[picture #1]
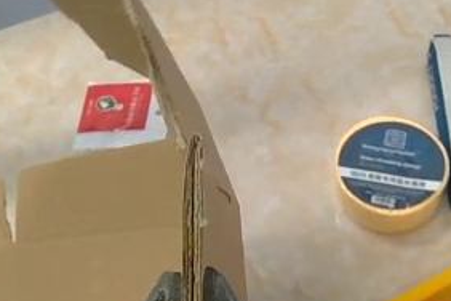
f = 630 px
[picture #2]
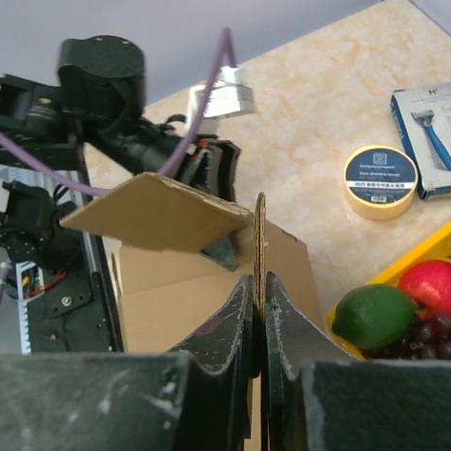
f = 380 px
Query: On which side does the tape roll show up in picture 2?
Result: right
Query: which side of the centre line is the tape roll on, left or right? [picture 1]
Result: right
